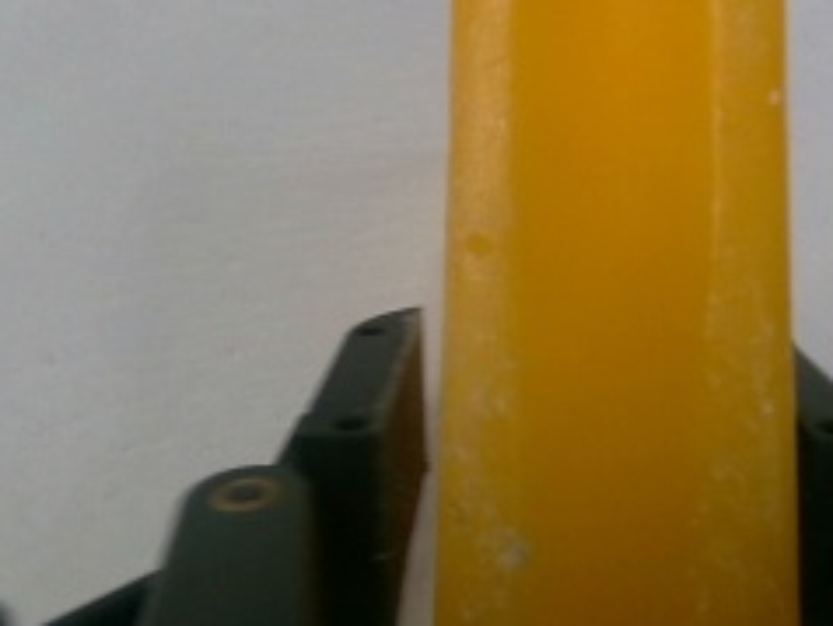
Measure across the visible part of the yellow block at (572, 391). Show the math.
Physical size: about 3.3 cm
Edges: (446, 391), (789, 391)
Size in the image = 789 - 446 = 343 px
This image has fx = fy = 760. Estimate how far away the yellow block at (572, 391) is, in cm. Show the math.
Distance = focal length * physical size / size in the image = 760 * 3.3 / 343 = 7.3 cm
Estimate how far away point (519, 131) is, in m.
0.074
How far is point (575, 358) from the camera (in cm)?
7.2
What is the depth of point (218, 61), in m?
0.136
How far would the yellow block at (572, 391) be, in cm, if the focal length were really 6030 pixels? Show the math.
Distance = focal length * physical size / size in the image = 6030 * 3.3 / 343 = 58.0 cm
